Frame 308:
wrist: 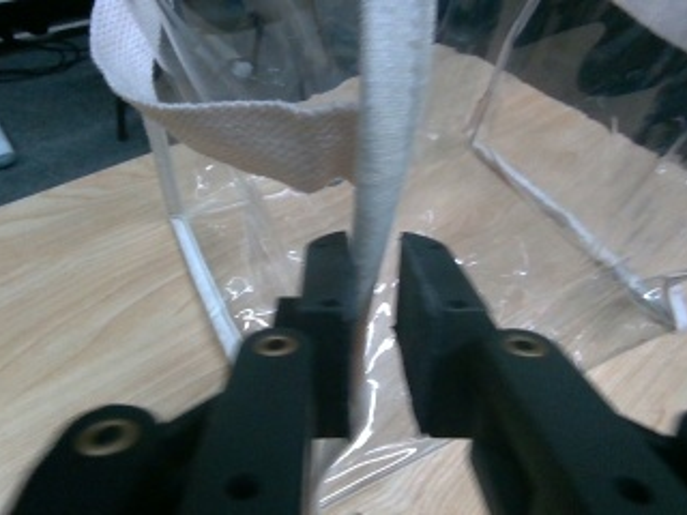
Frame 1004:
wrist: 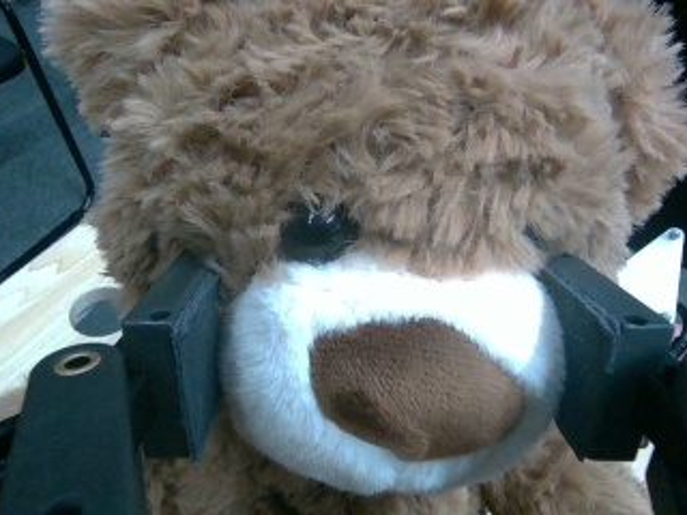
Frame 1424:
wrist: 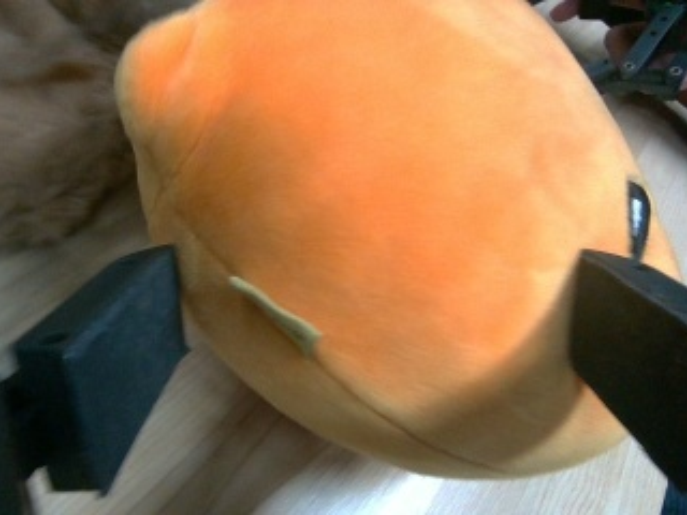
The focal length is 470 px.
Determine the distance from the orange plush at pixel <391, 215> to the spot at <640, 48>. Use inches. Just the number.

10.1

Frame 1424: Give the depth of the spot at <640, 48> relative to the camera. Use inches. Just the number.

10.2

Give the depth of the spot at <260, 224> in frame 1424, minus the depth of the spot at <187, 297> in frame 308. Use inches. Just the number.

-7.1

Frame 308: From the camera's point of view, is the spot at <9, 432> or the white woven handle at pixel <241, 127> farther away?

spot at <9, 432>

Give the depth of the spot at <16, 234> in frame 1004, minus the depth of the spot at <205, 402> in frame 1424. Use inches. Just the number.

39.2

